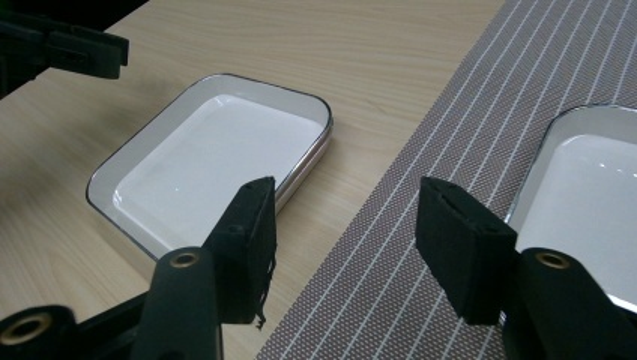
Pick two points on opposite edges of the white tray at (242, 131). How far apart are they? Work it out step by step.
Physical span ≈ 15.8 cm
Opposite edges: (133, 237), (297, 92)
Span in the image = √((297 − 133)² + (237 − 92)²) = 219 px
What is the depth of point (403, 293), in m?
0.170
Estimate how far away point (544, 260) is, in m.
0.067
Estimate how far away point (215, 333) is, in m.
0.050
